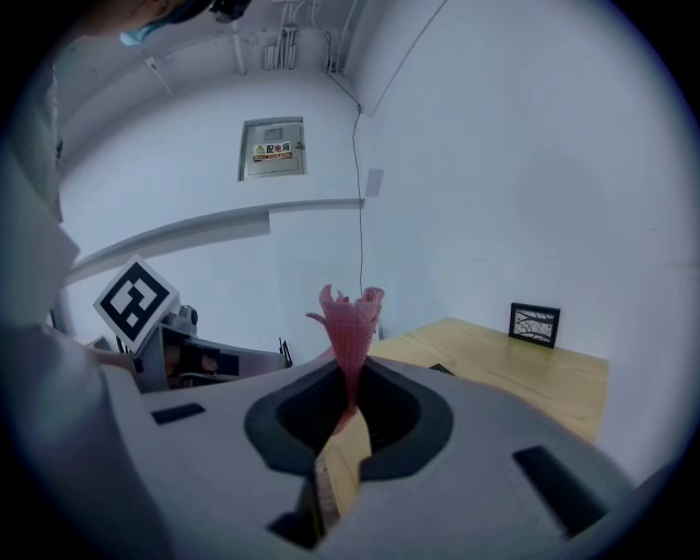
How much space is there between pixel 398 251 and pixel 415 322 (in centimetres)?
43.8

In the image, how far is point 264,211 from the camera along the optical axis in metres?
0.996

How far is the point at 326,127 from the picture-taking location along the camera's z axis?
0.997 metres

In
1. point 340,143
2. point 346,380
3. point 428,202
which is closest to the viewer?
point 346,380

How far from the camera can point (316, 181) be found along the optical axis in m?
1.003

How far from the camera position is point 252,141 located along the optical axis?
2.953ft

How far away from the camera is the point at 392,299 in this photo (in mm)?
1139

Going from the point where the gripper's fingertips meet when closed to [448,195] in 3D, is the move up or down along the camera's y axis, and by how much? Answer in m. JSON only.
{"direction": "up", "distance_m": 0.376}

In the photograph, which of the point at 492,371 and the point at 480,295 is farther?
the point at 480,295

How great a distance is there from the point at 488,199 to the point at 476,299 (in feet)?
1.153

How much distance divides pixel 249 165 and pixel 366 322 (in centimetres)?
135.0

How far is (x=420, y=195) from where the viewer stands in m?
0.721

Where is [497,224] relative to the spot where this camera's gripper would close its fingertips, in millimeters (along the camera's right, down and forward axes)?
(465, -215, 302)

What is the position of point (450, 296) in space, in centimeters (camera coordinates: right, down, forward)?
(42.5, 9.1, 64.9)

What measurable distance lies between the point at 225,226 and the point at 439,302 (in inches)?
54.83

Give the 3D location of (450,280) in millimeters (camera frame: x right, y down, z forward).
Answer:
(417, 19, 639)

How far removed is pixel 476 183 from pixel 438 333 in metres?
0.546

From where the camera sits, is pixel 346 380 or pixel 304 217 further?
pixel 304 217

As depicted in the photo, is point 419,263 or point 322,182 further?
point 322,182

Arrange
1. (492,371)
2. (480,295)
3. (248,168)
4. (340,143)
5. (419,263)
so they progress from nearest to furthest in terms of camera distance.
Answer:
(492,371) < (480,295) < (419,263) < (248,168) < (340,143)

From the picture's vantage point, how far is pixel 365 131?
98.2 cm

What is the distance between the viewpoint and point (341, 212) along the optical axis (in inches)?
43.74

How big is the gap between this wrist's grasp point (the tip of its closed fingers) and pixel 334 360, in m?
0.017

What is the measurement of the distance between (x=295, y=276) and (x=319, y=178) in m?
0.675

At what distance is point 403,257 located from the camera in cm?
94.8

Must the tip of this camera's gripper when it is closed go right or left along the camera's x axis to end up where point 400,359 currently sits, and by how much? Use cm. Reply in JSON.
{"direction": "right", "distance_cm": 14.7}

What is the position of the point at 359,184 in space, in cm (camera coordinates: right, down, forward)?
(5.4, -64.8, 107.7)
